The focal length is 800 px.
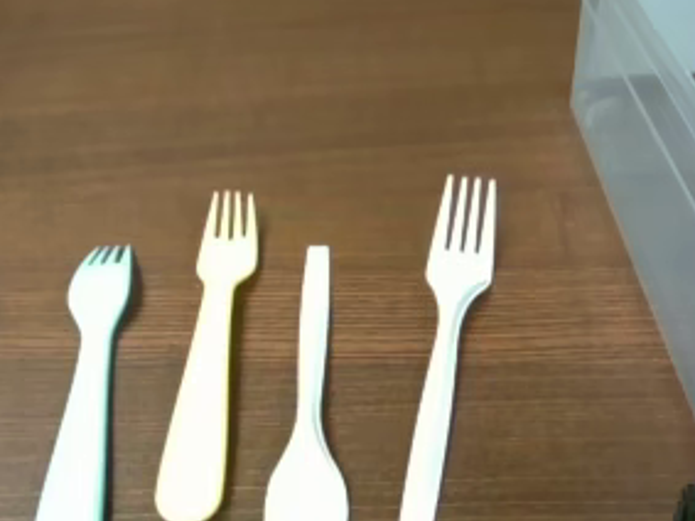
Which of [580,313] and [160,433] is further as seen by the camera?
[580,313]

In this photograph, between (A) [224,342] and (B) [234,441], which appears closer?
(B) [234,441]

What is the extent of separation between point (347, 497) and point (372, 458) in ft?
0.056

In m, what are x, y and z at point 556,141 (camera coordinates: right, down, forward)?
(0.105, -0.061, 0.409)

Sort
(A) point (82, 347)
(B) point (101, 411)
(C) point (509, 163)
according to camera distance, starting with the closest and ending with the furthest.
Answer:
(B) point (101, 411), (A) point (82, 347), (C) point (509, 163)

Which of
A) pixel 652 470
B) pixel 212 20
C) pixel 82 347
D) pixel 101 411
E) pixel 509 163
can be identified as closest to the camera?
pixel 652 470

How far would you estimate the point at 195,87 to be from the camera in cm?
46.3

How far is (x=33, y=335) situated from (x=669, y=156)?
25.4 centimetres

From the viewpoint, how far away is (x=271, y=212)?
375 millimetres

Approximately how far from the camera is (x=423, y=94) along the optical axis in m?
0.447

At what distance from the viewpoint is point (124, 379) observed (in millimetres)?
305

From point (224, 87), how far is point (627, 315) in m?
0.261

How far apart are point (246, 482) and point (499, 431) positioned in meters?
0.089

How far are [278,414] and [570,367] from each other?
0.110m

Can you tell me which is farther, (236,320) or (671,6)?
(671,6)

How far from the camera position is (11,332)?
32.5 centimetres

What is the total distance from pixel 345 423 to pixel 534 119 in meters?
0.214

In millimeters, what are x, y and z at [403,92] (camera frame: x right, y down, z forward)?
(31, -95, 450)

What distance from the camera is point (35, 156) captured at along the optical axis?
16.50 inches

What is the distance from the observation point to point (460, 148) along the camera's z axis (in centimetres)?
40.7

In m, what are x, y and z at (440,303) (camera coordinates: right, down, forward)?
(0.037, 0.017, 0.325)

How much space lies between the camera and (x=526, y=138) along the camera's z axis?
410 mm

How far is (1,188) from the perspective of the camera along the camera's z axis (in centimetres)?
40.0
